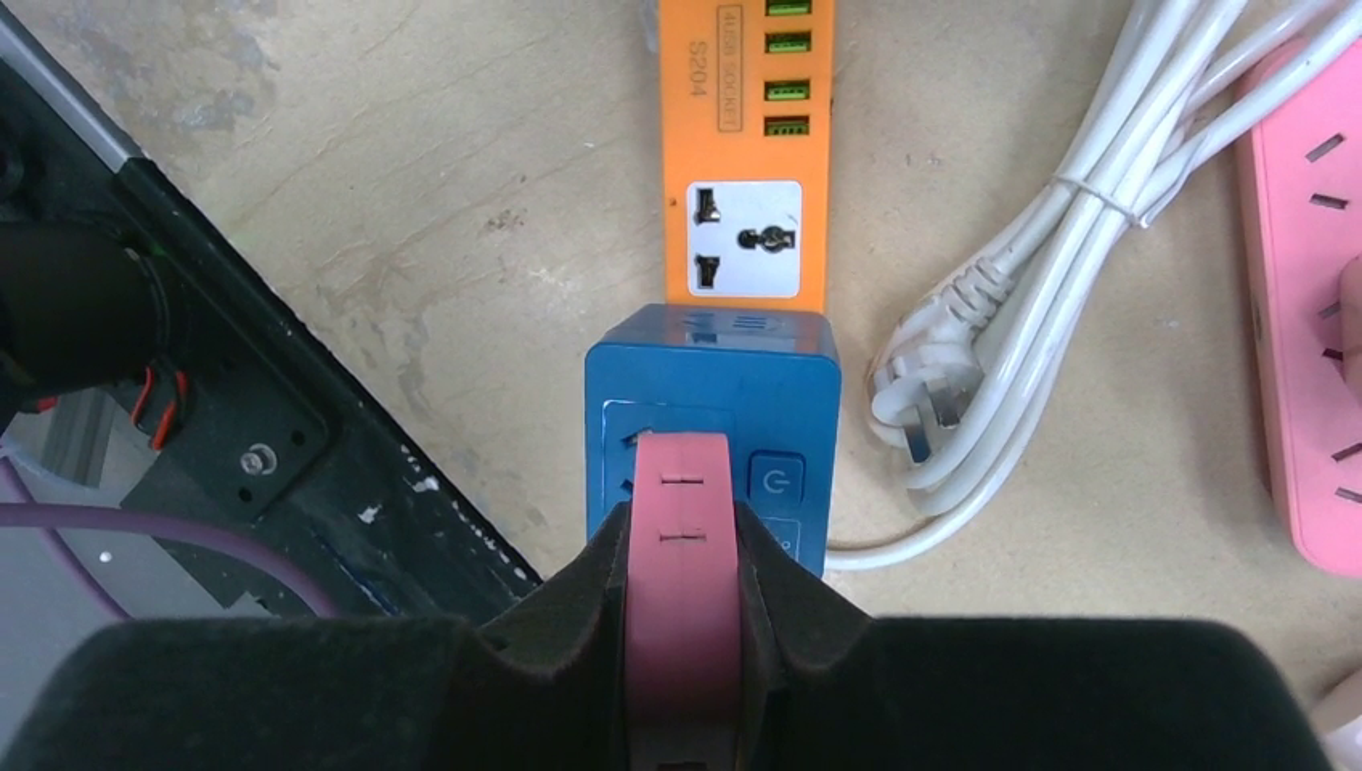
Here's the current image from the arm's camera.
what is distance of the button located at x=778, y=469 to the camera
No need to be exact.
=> 16 centimeters.
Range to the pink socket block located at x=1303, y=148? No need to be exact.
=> 18 centimeters.
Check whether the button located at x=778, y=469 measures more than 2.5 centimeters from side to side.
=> No.
